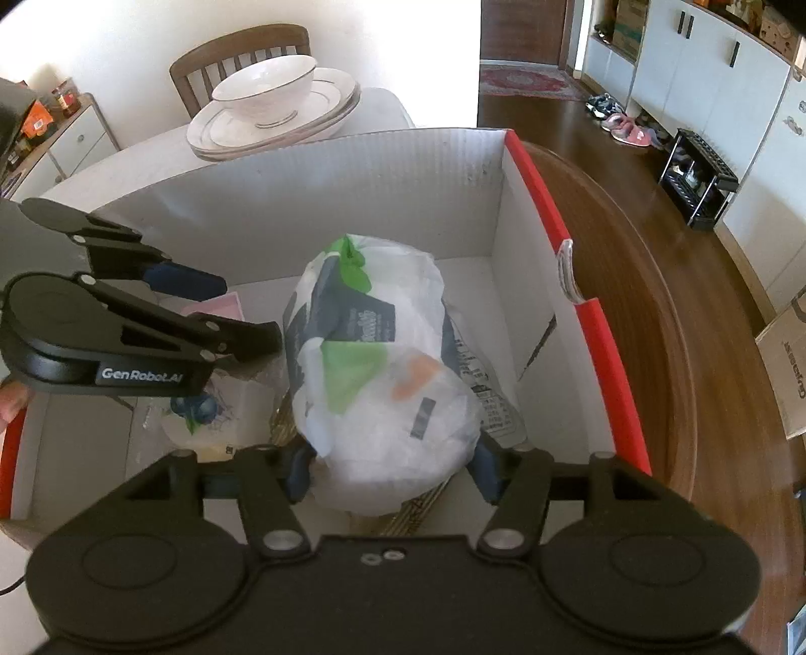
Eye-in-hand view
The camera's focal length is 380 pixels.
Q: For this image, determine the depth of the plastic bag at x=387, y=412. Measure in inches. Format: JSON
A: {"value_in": 4.2}
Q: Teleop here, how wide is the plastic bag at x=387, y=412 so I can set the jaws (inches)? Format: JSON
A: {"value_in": 2.2}
